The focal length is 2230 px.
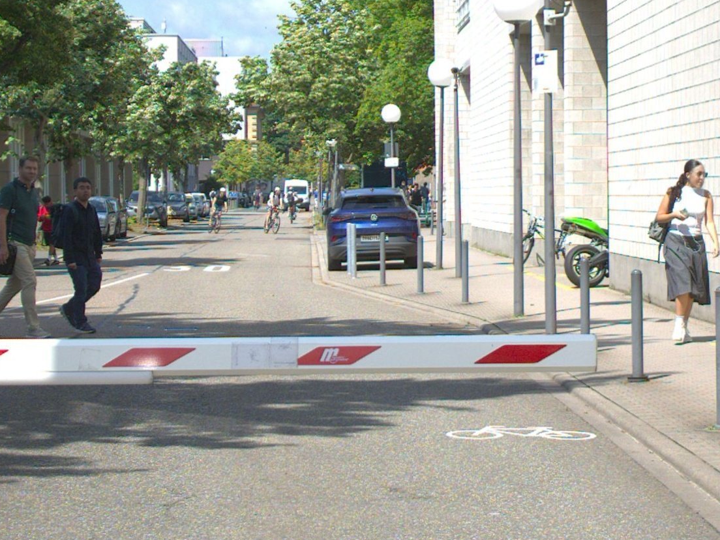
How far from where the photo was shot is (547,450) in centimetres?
1287

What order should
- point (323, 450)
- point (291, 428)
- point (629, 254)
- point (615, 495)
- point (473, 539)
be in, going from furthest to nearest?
point (629, 254), point (291, 428), point (323, 450), point (615, 495), point (473, 539)

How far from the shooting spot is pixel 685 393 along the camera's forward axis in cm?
1585

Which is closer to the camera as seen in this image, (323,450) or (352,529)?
(352,529)

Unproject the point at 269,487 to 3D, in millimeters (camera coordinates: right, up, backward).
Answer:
(-451, -1068, -11076)

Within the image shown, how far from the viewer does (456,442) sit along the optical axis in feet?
43.3

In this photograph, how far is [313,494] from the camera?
10972 millimetres

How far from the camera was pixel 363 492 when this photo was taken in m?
11.1

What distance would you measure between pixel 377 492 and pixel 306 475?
726 millimetres

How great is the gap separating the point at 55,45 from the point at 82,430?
3302 centimetres

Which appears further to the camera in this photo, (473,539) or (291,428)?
(291,428)

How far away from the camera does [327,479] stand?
1141 centimetres

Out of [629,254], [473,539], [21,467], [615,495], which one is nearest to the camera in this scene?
[473,539]

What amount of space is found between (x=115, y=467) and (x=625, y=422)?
4063 mm

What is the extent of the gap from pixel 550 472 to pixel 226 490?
6.24ft

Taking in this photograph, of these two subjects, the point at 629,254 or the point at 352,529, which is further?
the point at 629,254

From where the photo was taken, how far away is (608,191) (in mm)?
36761

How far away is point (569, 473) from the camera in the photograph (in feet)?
38.8

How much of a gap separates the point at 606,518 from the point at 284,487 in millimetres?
1669

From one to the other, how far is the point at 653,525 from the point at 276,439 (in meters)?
3.71

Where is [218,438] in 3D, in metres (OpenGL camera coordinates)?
(-0.84, -0.99, -13.29)

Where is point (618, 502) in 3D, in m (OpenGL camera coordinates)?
(1.24, -1.10, -10.71)

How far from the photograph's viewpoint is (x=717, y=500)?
1096cm
